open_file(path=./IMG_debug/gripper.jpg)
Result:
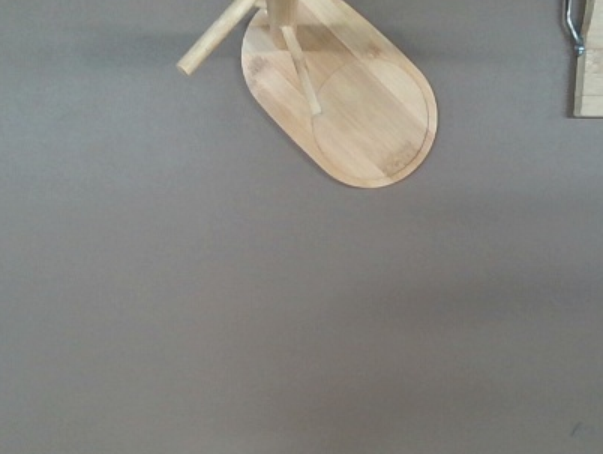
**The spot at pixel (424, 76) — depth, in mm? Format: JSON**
{"result_mm": 605}

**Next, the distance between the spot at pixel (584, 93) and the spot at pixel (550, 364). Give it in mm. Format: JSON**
{"result_mm": 299}

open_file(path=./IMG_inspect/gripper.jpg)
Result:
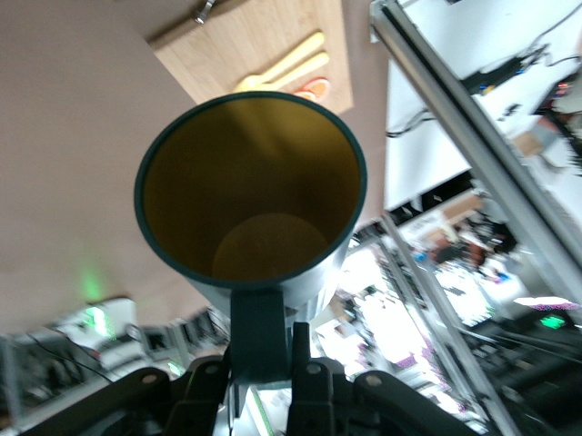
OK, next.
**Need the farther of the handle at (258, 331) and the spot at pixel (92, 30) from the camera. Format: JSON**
{"result": "spot at pixel (92, 30)"}

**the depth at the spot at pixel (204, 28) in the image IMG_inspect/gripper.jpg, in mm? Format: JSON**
{"result_mm": 410}

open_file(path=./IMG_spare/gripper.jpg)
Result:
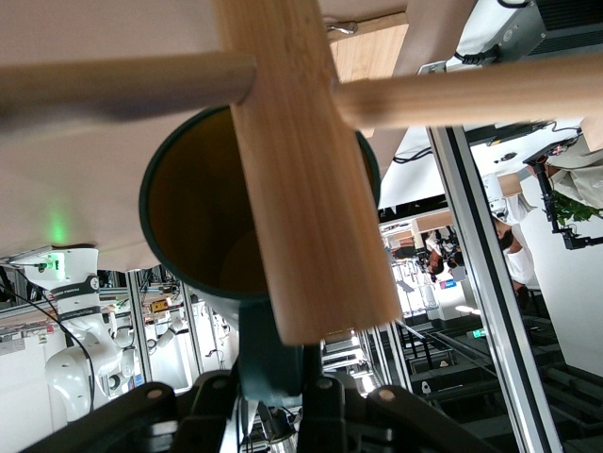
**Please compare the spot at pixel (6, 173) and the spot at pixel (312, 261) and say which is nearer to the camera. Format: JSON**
{"result": "spot at pixel (312, 261)"}

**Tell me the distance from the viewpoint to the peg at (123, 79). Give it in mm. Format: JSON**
{"result_mm": 61}

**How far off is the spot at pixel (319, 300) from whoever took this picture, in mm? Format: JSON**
{"result_mm": 73}

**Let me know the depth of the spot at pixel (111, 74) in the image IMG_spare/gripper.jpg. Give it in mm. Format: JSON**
{"result_mm": 61}

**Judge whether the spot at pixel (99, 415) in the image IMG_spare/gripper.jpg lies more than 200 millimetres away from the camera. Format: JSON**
{"result": false}

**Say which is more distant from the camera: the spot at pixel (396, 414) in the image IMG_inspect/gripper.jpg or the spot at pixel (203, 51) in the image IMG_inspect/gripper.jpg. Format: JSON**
{"result": "spot at pixel (203, 51) in the image IMG_inspect/gripper.jpg"}

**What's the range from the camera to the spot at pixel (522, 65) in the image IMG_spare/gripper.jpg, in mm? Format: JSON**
{"result_mm": 66}

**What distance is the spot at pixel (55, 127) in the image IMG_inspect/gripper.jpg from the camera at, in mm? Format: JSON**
{"result_mm": 456}

